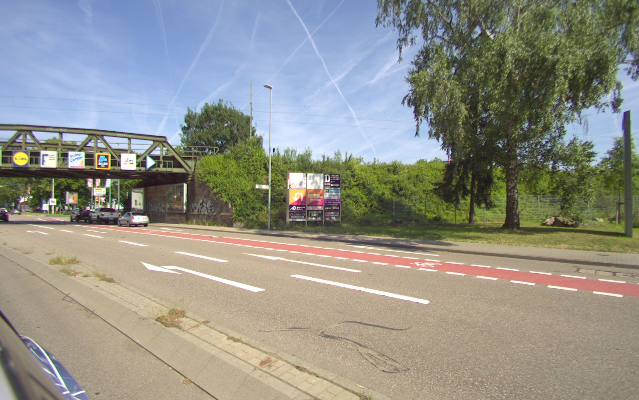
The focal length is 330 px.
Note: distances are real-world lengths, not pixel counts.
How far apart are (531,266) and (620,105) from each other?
38.2 ft

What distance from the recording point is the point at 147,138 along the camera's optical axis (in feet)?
107

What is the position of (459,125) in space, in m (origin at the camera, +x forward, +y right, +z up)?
(14.06, 6.15, 3.01)

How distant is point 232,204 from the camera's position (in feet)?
91.9

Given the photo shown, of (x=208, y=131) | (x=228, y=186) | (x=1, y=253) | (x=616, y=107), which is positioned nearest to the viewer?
(x=1, y=253)

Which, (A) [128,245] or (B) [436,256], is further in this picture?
(A) [128,245]

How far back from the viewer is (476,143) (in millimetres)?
19054

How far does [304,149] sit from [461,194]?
15.6 m

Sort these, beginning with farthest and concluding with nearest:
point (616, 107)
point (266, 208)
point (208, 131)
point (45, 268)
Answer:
point (208, 131)
point (266, 208)
point (616, 107)
point (45, 268)

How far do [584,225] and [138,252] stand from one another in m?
23.3

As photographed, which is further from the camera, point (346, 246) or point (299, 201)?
point (299, 201)

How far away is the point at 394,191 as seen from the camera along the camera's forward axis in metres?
32.4

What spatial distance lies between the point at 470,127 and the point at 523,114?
9.87 ft

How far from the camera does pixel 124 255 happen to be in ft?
34.0

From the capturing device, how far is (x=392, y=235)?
60.5 feet

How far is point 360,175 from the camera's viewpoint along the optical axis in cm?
3231

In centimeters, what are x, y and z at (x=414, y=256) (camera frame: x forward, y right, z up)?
(1140, 342, -192)

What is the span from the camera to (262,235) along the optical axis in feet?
69.8

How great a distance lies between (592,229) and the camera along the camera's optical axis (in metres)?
18.0

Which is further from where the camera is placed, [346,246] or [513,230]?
[513,230]

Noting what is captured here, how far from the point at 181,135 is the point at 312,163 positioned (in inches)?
1055

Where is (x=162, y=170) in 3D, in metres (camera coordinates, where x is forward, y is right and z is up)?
(32.51, -14.90, 2.70)

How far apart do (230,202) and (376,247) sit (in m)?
16.8
